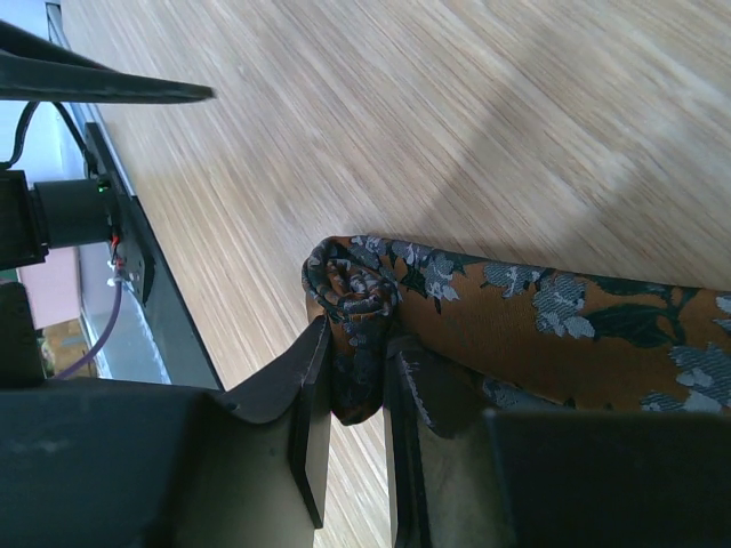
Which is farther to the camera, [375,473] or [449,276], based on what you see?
[375,473]

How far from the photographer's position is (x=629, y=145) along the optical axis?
90mm

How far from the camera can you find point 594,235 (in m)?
0.100

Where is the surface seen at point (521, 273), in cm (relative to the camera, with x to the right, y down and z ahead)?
(3.6, 0.0, 10.5)

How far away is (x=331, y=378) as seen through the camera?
0.096 m

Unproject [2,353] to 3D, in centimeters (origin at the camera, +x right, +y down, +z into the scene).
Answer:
(-12.2, 2.7, 14.8)

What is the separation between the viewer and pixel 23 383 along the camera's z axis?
155mm

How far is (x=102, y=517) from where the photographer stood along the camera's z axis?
2.9 cm

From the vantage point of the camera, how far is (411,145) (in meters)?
0.136

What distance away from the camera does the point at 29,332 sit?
15.8 centimetres

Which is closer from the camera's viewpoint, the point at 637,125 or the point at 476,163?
the point at 637,125

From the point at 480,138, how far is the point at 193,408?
0.341 feet

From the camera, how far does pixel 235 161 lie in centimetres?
23.1

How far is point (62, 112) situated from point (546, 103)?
0.490m

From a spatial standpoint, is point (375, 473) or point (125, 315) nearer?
point (375, 473)

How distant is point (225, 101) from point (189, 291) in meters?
0.162

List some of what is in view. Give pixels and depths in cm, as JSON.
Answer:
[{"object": "small coil", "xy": [348, 287], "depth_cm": 14.1}]

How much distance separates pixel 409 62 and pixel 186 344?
0.305 metres
